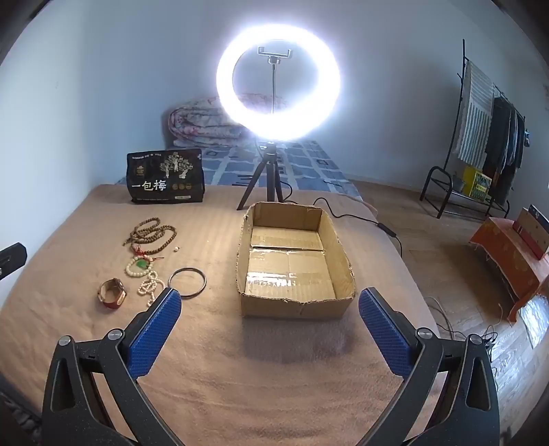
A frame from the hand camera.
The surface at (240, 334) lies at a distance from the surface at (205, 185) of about fifty-two centimetres.
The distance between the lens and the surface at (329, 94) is thirty-five centimetres.
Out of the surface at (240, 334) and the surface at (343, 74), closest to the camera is the surface at (240, 334).
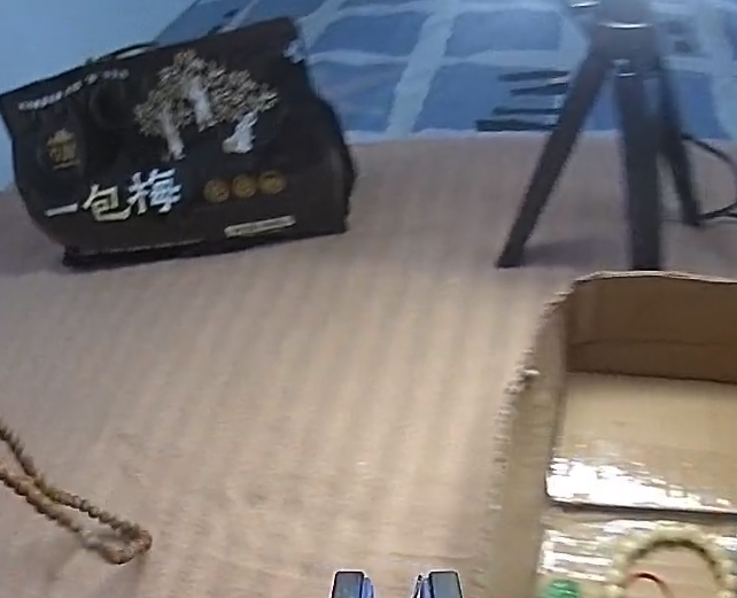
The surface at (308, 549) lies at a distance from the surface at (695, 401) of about twenty centimetres.
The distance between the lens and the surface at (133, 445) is thirty-eight centimetres.
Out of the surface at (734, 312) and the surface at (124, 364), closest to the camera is the surface at (734, 312).
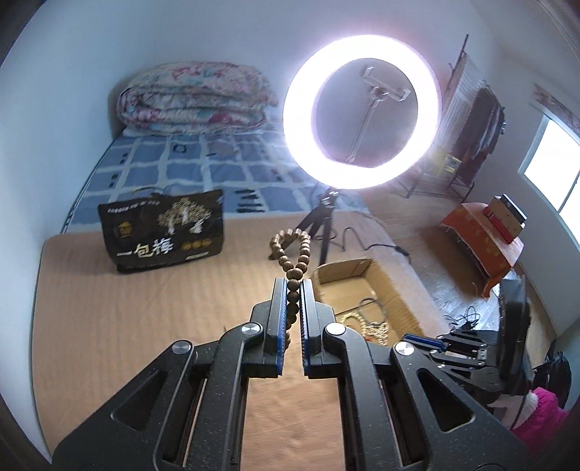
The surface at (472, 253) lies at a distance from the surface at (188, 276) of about one hundred eighty-four centimetres.
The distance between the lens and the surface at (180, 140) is eighty-one centimetres.
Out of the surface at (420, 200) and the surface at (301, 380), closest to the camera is the surface at (301, 380).
